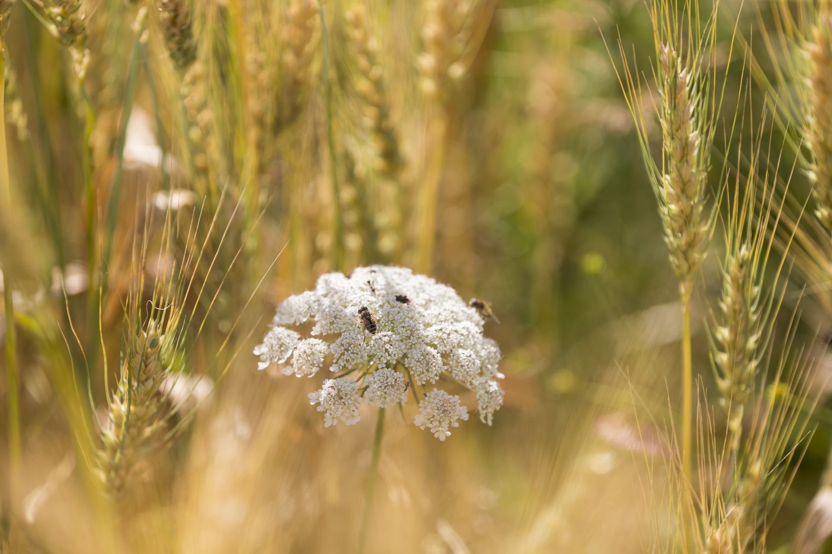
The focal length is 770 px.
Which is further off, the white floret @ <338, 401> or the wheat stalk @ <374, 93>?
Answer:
The wheat stalk.
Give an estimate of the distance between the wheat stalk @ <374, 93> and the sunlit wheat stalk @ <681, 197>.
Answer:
144 millimetres.
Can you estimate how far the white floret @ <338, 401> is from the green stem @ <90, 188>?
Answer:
125 millimetres.
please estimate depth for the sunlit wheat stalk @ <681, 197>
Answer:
263 millimetres.
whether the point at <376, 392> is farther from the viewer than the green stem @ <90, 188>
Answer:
No.
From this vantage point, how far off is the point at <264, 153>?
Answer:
326 millimetres.
